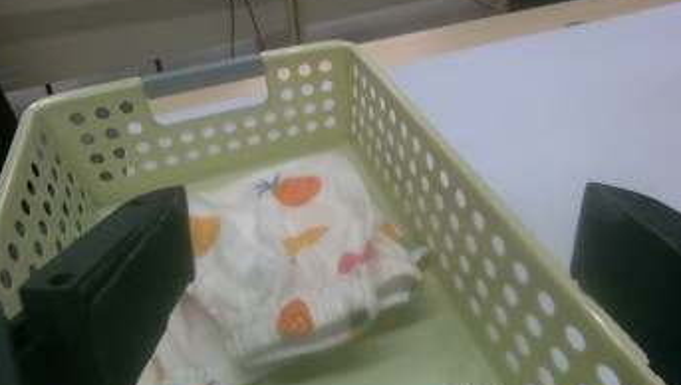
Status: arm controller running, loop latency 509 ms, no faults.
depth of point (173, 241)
3.4 inches
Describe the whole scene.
A light green plastic basket with round holes in its sides sits on a pale table. Inside it is a white piece of fabric with a colourful printed pattern and a gathered edge. Two dark gripper fingers show at the left and right of the view.
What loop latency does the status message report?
509 ms
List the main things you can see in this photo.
Basket, patterned cloth, table, gripper fingers
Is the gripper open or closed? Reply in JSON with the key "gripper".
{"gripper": "open"}
